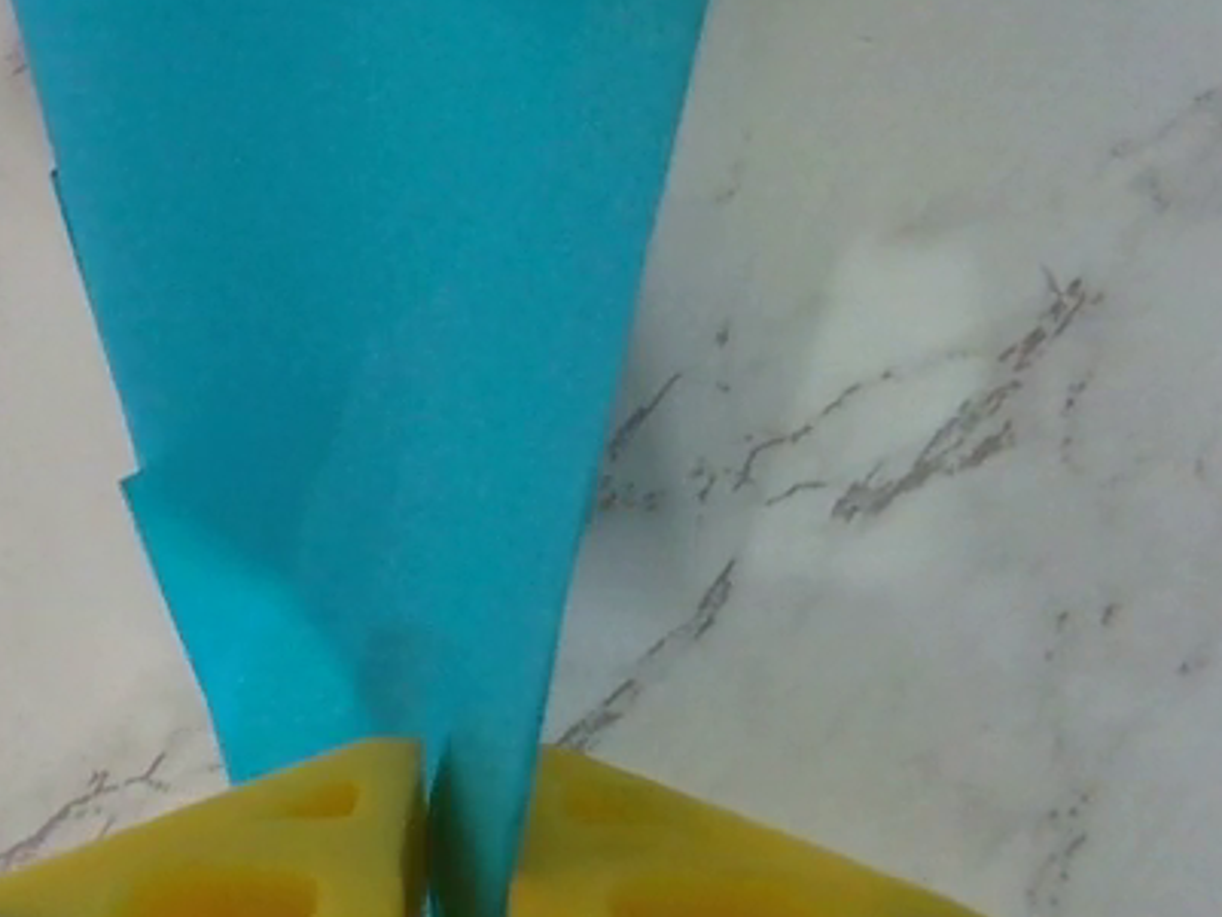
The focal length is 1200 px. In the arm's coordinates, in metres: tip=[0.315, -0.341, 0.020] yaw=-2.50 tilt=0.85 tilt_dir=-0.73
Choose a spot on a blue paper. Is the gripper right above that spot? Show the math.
Blue paper: pixel (367, 166)
Spot straight below the gripper: (459, 805)
Gap right in the picture ≈ -0.009 m
Gap up in the picture ≈ 0.057 m
Picture right, in the arm's axes = (cos(yaw), sin(yaw)) = (cos(-2.50), sin(-2.50)) = (-0.801, -0.598)
Picture up, in the arm's axes = (-sin(yaw), cos(yaw)) = (0.598, -0.801)
Move = gap right × picture right + gap up × picture up = -0.009 × (-0.801, -0.598) + 0.057 × (0.598, -0.801) = (0.041, -0.040) m
Goal = tip + move = (0.315, -0.341) + (0.041, -0.040) = (0.356, -0.381) m
Distance to move = √(0.041² + (-0.040)²) = 0.057 m
Lined up (within 0.02 m)? 0.057 ≥ 0.02, so no
